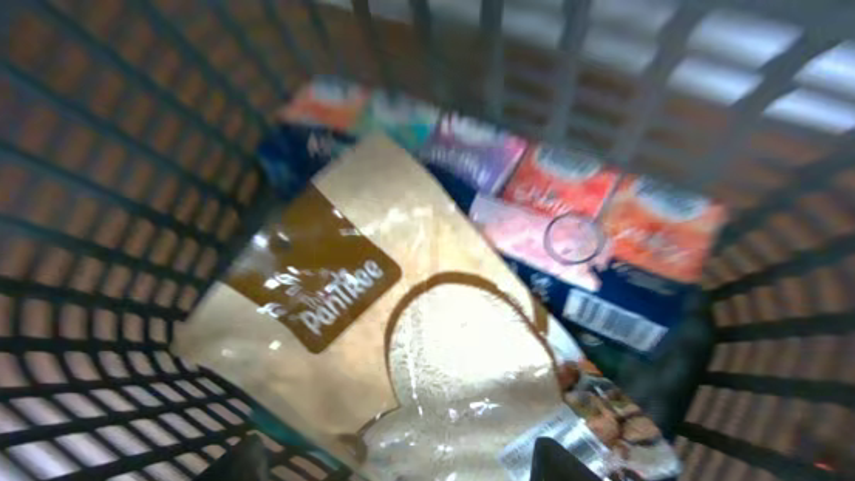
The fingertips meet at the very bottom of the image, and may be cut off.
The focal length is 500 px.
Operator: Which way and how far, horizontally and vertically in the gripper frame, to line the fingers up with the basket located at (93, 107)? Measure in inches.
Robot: 6.8 left, then 1.7 up
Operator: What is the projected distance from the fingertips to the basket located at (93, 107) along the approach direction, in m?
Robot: 0.219
